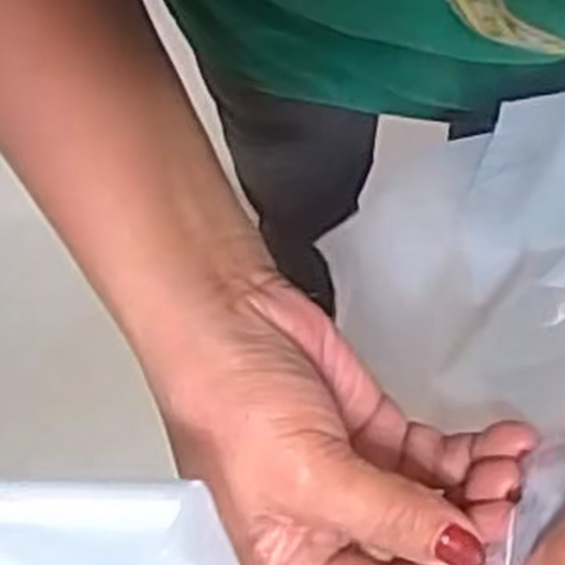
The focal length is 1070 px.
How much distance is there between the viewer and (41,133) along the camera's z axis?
317 millimetres

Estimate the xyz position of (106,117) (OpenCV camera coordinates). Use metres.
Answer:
(-0.052, -0.049, 0.320)

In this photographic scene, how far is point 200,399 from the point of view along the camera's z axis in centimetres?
30.1

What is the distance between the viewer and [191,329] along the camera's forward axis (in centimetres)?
30.6

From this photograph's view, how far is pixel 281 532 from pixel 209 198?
0.336ft

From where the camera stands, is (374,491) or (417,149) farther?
(417,149)

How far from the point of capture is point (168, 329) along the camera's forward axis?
0.308 metres

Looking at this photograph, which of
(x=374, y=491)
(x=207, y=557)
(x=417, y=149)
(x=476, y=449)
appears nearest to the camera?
(x=207, y=557)

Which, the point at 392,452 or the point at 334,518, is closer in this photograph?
the point at 334,518

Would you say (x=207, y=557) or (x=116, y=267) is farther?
(x=116, y=267)

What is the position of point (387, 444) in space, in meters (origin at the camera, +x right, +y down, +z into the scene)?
(0.033, 0.052, 0.342)

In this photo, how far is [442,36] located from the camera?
14.61 inches

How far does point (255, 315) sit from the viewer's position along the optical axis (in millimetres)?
316

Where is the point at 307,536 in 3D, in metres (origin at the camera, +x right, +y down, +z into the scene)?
(0.007, 0.074, 0.314)

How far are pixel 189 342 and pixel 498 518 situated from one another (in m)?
0.102

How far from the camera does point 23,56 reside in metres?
0.316

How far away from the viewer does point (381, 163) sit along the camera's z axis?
92.6 cm

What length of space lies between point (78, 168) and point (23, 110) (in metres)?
0.023

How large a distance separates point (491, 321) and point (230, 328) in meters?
0.113

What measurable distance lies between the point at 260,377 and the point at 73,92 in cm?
10.1

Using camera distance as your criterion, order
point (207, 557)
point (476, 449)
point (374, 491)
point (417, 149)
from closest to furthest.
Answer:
point (207, 557) < point (374, 491) < point (476, 449) < point (417, 149)

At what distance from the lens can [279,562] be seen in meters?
0.311
